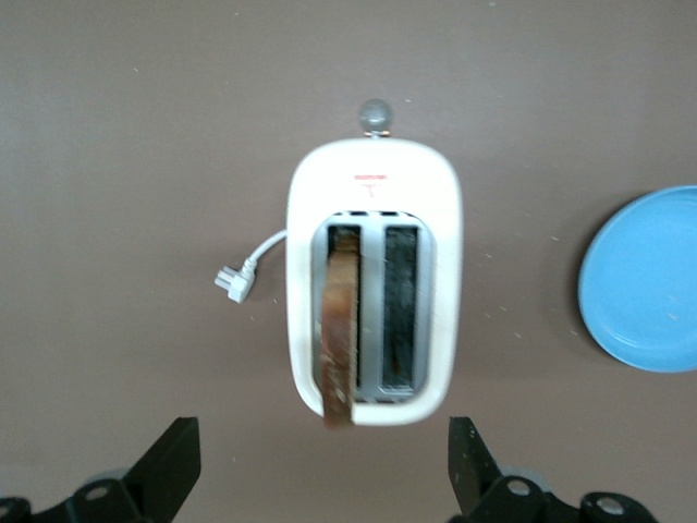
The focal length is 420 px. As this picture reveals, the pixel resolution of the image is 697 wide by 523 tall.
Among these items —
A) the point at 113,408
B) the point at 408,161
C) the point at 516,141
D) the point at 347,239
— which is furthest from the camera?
the point at 113,408

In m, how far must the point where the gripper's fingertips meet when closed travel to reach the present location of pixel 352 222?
0.17

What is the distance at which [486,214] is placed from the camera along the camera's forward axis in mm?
452

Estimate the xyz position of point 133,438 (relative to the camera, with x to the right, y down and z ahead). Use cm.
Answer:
(-28.0, 22.1, 53.6)

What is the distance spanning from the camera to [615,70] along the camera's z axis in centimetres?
41.5

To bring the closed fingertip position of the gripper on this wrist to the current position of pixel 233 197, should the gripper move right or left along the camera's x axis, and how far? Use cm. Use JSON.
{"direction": "left", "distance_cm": 11.9}

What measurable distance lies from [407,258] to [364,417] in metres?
0.13

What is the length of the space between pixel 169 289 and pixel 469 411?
0.38m

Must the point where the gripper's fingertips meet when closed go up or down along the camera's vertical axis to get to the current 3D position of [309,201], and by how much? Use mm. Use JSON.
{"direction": "up", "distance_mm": 108}

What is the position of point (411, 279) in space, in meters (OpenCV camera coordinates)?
(0.045, 0.010, 0.320)

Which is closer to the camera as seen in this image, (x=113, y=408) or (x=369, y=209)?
(x=369, y=209)

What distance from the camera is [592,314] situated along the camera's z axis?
1.483ft

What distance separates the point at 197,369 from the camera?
0.51 meters

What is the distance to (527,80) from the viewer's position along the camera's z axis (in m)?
0.42

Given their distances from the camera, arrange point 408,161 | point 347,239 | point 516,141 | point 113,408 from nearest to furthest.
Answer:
point 408,161 < point 347,239 < point 516,141 < point 113,408

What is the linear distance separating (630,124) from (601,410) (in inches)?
12.60

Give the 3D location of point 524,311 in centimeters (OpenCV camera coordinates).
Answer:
(19.3, 5.0, 47.2)

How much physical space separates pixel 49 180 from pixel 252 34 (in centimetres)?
27.9

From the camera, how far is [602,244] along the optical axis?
0.44m

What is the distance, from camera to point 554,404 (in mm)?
493

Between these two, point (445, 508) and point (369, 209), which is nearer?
point (369, 209)

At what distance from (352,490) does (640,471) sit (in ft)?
1.15

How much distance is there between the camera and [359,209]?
29.9cm

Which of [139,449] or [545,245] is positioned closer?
[545,245]

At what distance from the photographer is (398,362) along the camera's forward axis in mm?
332

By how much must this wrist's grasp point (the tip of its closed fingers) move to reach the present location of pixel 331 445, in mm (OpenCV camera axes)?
(-15, 160, 357)

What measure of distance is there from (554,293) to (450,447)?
1.225 ft
